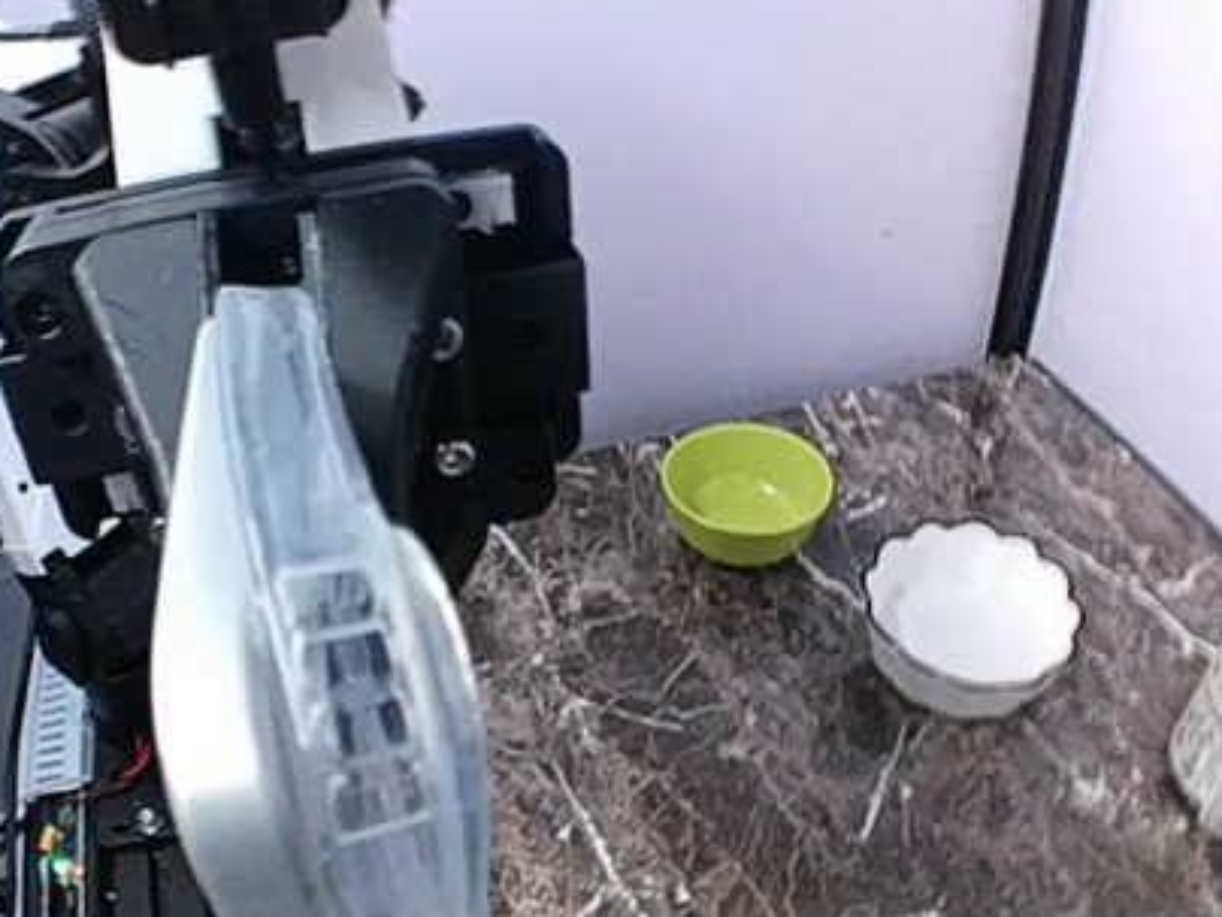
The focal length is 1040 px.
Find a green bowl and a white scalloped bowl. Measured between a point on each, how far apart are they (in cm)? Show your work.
Green bowl: pixel (748, 488), depth ≈ 69.7 cm
White scalloped bowl: pixel (972, 612), depth ≈ 59.7 cm
Difference across the image ≈ 14.6 cm
Depth difference = 69.7 − 59.7 = 10.0 cm
Total distance = √(difference across the image² + depth difference²) = √(14.6² + 10.0²) = 17.7 cm
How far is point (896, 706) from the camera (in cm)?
55.9
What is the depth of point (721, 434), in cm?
70.3
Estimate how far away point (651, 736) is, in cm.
56.1
